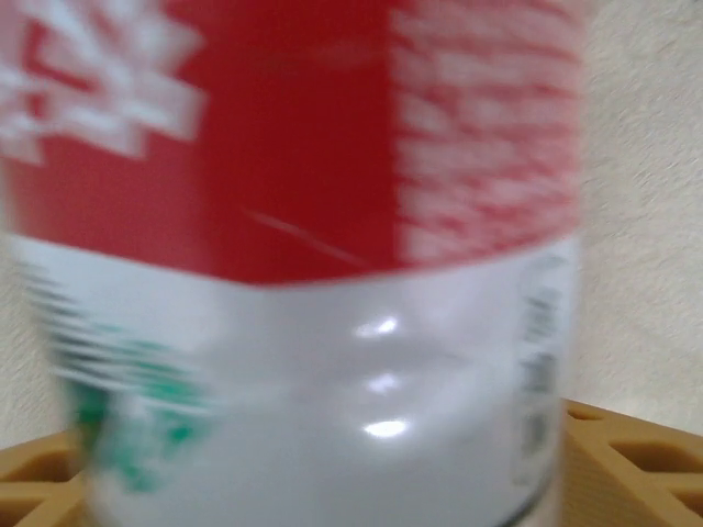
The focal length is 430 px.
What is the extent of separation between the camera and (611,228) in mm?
95

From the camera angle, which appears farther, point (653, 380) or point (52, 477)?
point (653, 380)

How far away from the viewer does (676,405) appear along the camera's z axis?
10.5 cm

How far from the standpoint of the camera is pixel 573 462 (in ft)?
0.227

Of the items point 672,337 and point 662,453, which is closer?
point 662,453

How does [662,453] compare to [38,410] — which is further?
[38,410]

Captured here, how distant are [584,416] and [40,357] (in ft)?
0.360

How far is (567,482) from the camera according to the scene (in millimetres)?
71

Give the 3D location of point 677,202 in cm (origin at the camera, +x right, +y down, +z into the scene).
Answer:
(7.5, -1.3, 9.6)

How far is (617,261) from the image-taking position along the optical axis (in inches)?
3.81

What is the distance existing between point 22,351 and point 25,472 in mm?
31

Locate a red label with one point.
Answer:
(330, 220)

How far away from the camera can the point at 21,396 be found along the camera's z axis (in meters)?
0.090

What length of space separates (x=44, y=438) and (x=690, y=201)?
0.140 m

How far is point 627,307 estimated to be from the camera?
0.325 ft

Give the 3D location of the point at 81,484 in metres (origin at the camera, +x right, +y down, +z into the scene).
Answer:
(-0.038, 0.032, 0.061)

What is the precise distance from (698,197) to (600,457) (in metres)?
0.069

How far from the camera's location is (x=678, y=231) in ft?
0.318
